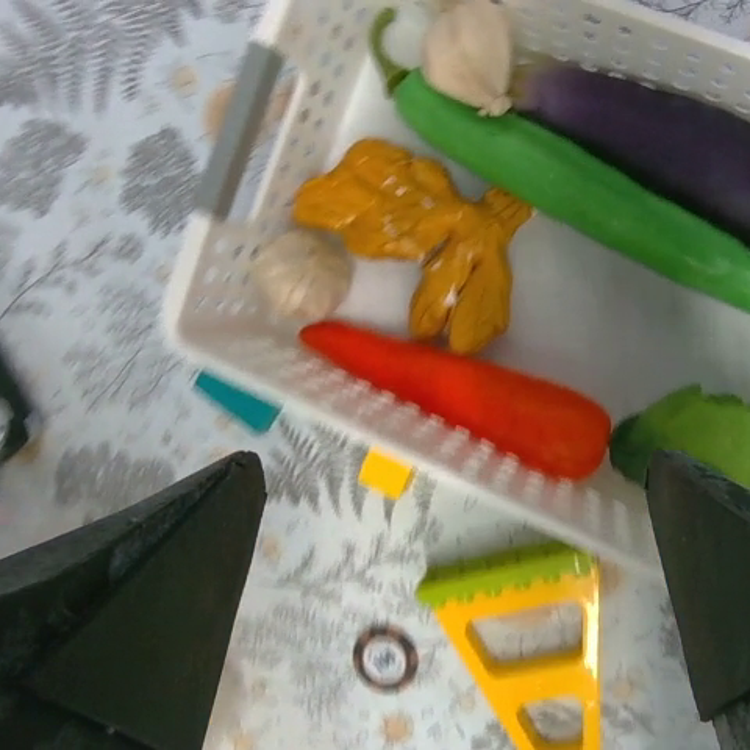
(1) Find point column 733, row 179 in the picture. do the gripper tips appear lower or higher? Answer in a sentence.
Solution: The gripper tips are lower in the picture.
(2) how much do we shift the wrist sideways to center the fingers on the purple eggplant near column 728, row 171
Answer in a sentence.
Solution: The lateral move that lines the hand up with the purple eggplant near column 728, row 171 is 121 mm to the right.
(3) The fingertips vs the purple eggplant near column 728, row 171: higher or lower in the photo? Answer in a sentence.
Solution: The fingertips are lower in the photo.
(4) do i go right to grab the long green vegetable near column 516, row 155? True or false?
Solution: True.
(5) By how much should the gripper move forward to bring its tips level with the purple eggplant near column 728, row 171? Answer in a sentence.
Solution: Counting only the direction the gripper points, the purple eggplant near column 728, row 171 is ahead of the jaw tips by 180 mm.
